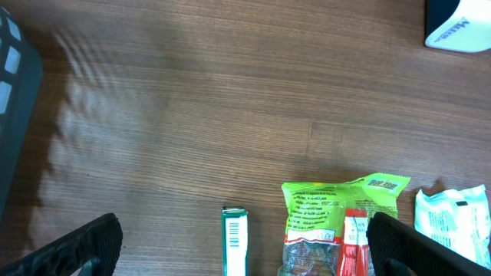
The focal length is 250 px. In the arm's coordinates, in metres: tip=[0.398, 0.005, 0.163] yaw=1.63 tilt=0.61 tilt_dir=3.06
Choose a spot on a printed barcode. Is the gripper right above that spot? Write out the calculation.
Printed barcode: at (234, 225)
Spot straight below the gripper: (229, 192)
Gap right in the picture ≈ 0.004 m
Gap up in the picture ≈ -0.028 m
Picture right, in the arm's axes = (cos(yaw), sin(yaw)) = (cos(1.63), sin(1.63)) = (-0.059, 0.998)
Picture up, in the arm's axes = (-sin(yaw), cos(yaw)) = (-0.998, -0.059)
Move = gap right × picture right + gap up × picture up = 0.004 × (-0.059, 0.998) + (-0.028) × (-0.998, -0.059) = (0.028, 0.006) m
New position = tip + move = (0.398, 0.005) + (0.028, 0.006) = (0.426, 0.011) m
Distance to move = √(0.028² + 0.006²) = 0.029 m
Lined up (within 0.02 m)? 0.029 ≥ 0.02, so no
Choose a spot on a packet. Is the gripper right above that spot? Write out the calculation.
Packet: at (319, 202)
Spot straight below the gripper: (229, 192)
Gap right in the picture ≈ 0.086 m
Gap up in the picture ≈ -0.006 m
Picture right, in the arm's axes = (cos(yaw), sin(yaw)) = (cos(1.63), sin(1.63)) = (-0.059, 0.998)
Picture up, in the arm's axes = (-sin(yaw), cos(yaw)) = (-0.998, -0.059)
Move = gap right × picture right + gap up × picture up = 0.086 × (-0.059, 0.998) + (-0.006) × (-0.998, -0.059) = (0.001, 0.086) m
New position = tip + move = (0.398, 0.005) + (0.001, 0.086) = (0.399, 0.091) m
Distance to move = √(0.001² + 0.086²) = 0.086 m
Lined up (within 0.02 m)? 0.086 ≥ 0.02, so no
